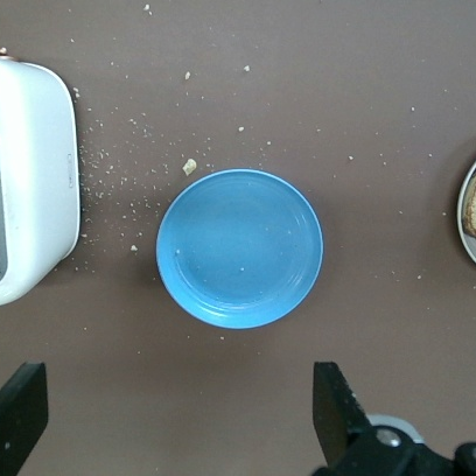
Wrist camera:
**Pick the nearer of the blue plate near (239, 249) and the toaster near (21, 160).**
the toaster

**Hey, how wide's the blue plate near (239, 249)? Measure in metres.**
0.197 metres

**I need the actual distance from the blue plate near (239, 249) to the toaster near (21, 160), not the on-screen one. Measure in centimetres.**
27.9 centimetres

